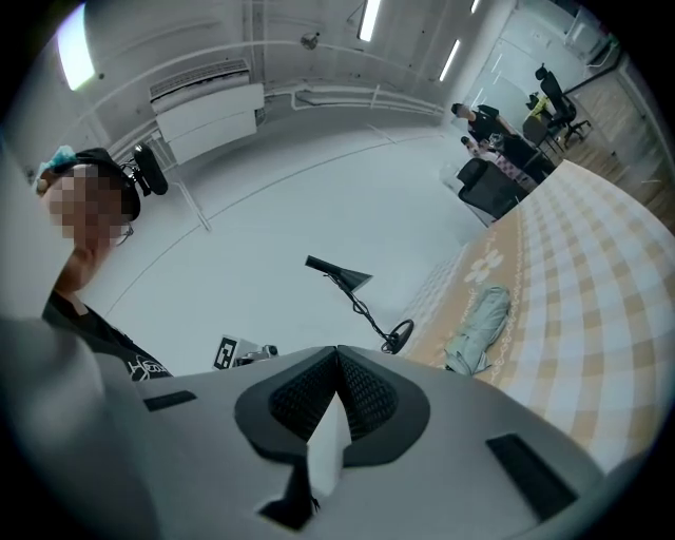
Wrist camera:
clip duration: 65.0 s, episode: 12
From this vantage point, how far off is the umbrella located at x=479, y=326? 24.6 cm
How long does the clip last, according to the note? 65.0 seconds
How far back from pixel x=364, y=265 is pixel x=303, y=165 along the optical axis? 33.6 cm
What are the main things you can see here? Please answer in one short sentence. A gripper, a checkered tablecloth, a folded grey-green item, a black device with a cable, office chairs and a few people are in view.
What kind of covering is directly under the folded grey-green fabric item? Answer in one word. Tablecloth
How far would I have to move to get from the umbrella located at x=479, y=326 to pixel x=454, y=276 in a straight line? 49.0 cm
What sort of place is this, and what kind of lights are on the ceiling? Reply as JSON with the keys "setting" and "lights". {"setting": "indoor office or workshop room", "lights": "long white strip lights"}
